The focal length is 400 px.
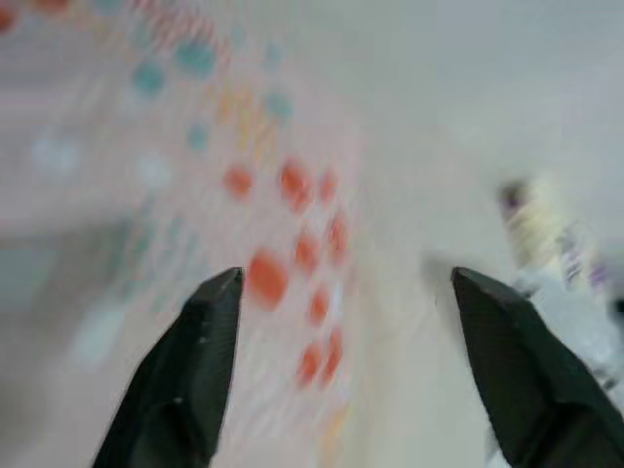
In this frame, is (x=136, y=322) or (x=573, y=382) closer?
(x=573, y=382)

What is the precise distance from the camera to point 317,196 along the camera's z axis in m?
0.277

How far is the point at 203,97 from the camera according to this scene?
0.722 ft

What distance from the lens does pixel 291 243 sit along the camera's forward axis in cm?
24.4

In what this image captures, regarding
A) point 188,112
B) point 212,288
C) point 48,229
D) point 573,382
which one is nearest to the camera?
point 573,382

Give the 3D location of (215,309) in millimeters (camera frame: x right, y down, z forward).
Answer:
(-21, 18, 87)

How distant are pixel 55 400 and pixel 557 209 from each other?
1.082m

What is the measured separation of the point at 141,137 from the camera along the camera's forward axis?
0.186m

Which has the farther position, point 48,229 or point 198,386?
point 48,229

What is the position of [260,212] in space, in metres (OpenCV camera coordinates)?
(-0.030, -0.010, 0.230)

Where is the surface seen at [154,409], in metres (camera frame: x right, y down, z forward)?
(-0.027, 0.031, 0.067)

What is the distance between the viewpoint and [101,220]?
0.163m

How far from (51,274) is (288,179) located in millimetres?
146

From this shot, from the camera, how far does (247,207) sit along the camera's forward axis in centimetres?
22.3

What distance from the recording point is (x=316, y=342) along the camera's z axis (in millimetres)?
245

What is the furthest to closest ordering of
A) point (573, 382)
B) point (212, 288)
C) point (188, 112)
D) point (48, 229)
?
point (188, 112), point (48, 229), point (212, 288), point (573, 382)

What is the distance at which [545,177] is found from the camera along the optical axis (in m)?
0.920

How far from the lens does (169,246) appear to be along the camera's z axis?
181mm

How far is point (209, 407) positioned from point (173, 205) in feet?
0.414

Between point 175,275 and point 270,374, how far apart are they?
77 millimetres

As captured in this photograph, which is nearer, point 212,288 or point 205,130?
point 212,288

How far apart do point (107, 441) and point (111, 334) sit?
101 mm
